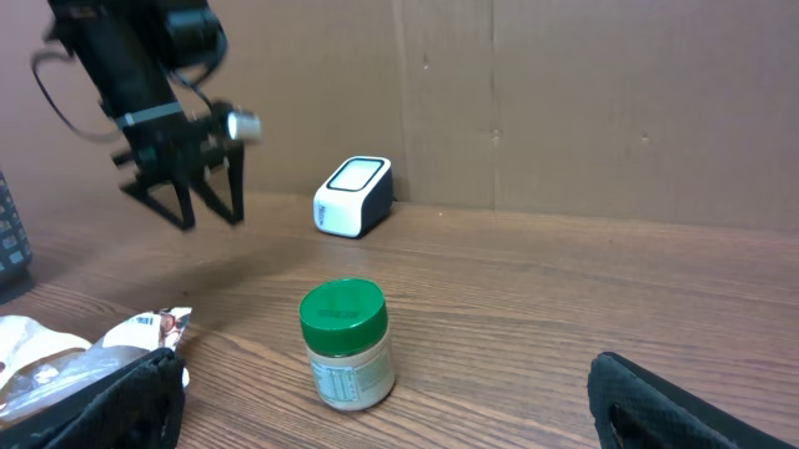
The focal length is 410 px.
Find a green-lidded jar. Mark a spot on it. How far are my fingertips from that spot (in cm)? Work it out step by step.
Where the fingertips would meet: at (395, 371), depth ~ 9.5 cm
Green-lidded jar: at (342, 307), depth ~ 30.4 cm
Forward = object depth - fingertip depth = 30.4 - 9.5 = 20.9 cm
Right of the fingertips ~ -4.0 cm
Down from the fingertips ~ 2.9 cm
Total distance = sqrt(forward**2 + right**2 + down**2) = sqrt(20.9**2 + (-4.0)**2 + 2.9**2) = 21.5 cm
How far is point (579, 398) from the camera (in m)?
0.307
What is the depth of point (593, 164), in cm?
55.7
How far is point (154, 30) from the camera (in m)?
0.363
